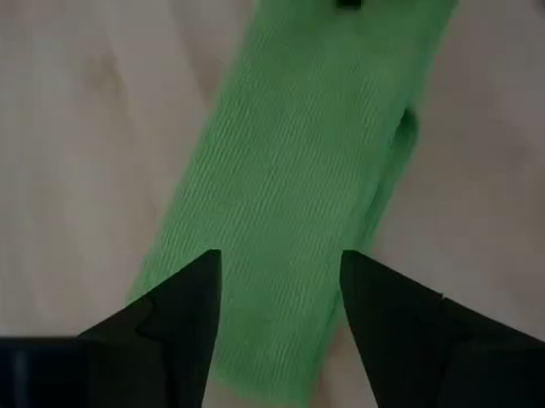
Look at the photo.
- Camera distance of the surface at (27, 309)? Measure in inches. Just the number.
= 6.7
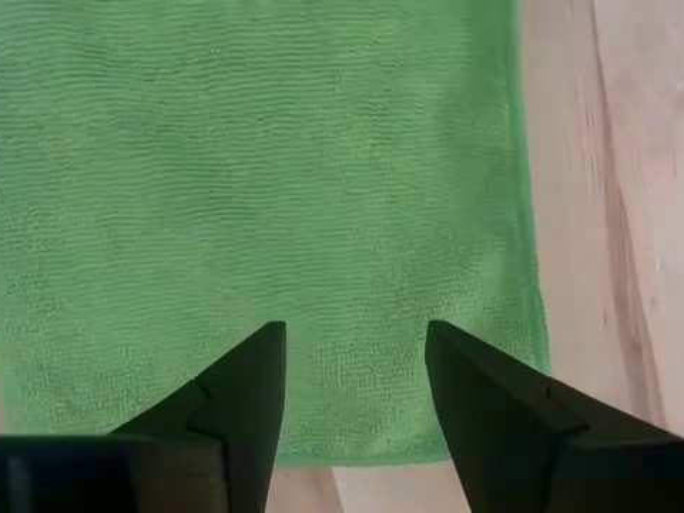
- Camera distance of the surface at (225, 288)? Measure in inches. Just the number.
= 6.7
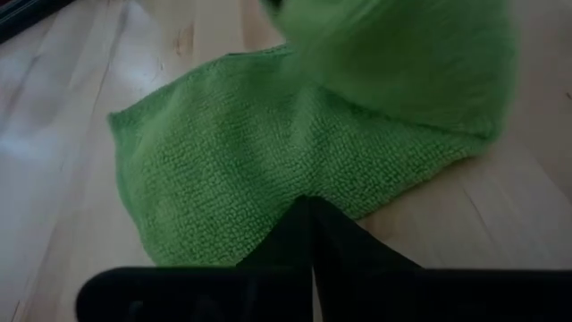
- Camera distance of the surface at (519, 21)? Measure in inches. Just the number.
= 4.8
